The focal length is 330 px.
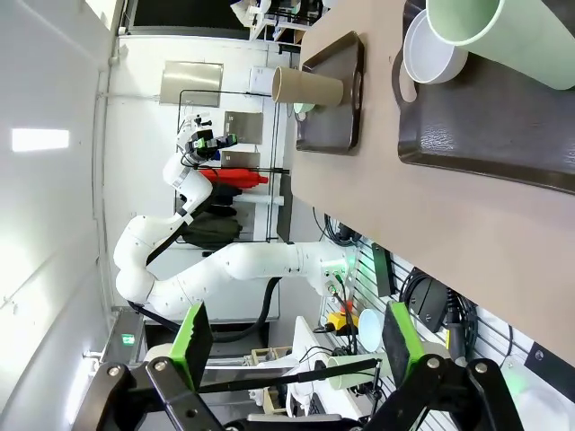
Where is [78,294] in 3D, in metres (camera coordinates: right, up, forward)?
(-2.446, -0.833, 3.136)

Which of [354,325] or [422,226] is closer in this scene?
[422,226]

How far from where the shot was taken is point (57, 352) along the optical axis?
247.2 centimetres

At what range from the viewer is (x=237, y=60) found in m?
3.91

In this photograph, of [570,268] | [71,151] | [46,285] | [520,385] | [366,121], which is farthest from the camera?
[71,151]

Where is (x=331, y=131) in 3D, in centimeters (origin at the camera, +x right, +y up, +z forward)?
(10.4, 23.3, 80.7)

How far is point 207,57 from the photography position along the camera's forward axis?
3786 millimetres

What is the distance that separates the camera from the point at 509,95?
0.30m

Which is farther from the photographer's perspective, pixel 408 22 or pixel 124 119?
pixel 124 119

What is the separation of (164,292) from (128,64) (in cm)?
386.4

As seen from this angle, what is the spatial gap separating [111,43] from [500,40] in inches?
177.90

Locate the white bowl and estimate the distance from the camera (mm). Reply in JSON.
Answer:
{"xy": [433, 49], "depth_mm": 393}

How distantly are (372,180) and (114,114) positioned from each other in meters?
4.09

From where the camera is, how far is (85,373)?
308.5 centimetres

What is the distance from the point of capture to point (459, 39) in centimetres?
21.0

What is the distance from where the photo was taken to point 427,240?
1.537 feet

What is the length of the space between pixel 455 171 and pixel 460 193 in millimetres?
40

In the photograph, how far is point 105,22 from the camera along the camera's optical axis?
9.744ft
